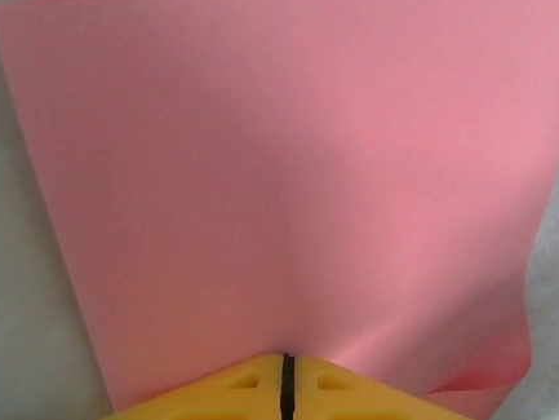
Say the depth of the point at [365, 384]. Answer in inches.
Roughly 3.1 in
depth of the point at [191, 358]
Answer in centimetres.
Roughly 8.2 cm
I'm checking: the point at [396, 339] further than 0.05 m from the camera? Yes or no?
Yes
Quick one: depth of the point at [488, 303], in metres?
Roughly 0.121 m
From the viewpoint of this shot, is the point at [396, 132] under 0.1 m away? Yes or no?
Yes
